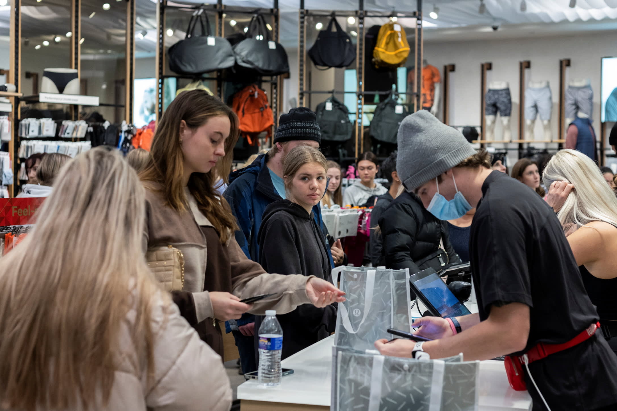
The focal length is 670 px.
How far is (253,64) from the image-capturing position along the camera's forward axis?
27.7ft

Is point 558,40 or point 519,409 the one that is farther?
point 558,40

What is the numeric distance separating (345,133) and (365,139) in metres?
0.51

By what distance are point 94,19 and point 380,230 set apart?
5.72 m

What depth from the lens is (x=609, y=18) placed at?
1049 centimetres

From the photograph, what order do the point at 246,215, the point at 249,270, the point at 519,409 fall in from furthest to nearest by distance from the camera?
1. the point at 246,215
2. the point at 249,270
3. the point at 519,409

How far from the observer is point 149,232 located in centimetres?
183

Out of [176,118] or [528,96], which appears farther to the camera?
[528,96]

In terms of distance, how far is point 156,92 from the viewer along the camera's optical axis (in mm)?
8624

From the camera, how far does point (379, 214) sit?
4.89 metres

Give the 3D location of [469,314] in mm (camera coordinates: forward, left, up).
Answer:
(2308, -553, -376)

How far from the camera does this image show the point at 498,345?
1.64 m

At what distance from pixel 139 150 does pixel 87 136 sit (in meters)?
3.92

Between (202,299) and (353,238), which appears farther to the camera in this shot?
(353,238)

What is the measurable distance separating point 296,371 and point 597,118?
36.4ft

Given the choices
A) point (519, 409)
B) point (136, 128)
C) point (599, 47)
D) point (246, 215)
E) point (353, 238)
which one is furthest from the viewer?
point (599, 47)

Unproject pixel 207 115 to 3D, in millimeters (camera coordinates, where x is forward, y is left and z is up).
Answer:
(1998, 300, 268)

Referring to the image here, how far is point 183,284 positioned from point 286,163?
1.07 metres

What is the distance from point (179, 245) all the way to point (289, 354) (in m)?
0.86

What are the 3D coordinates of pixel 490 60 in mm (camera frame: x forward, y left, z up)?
(12544, -3414, 2720)

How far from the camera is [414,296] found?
2.90m

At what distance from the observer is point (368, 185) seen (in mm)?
7549

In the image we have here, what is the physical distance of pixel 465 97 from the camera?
1289cm
